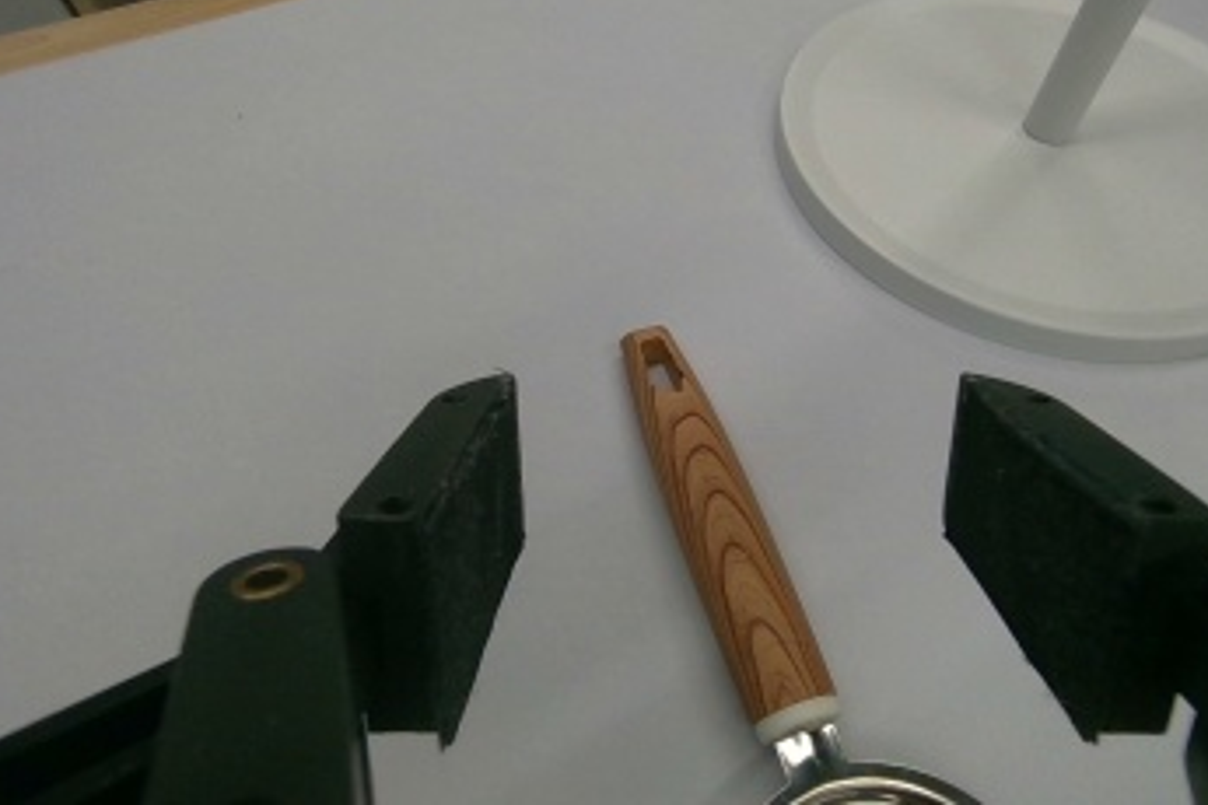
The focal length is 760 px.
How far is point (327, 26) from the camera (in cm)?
34.4
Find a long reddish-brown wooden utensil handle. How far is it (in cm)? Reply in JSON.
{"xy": [761, 624], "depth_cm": 17.2}
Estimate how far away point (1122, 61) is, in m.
0.324
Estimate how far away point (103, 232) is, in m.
0.268
